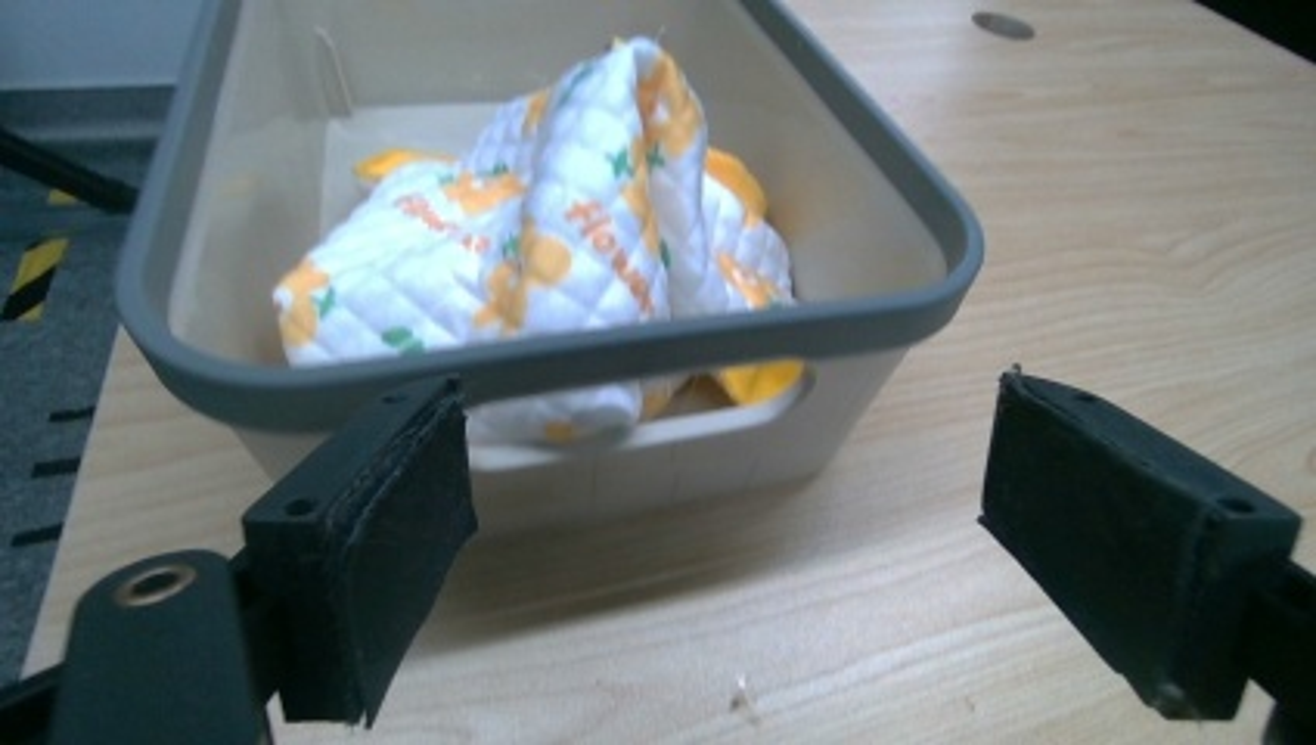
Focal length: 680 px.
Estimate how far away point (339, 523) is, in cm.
6.5
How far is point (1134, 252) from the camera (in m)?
0.334
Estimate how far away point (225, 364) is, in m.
0.120
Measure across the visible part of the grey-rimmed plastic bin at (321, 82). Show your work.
Physical size ~ 18.5 cm
Opposite edges: (122, 265), (979, 265)
Apparent size = 979 - 122 = 857 px
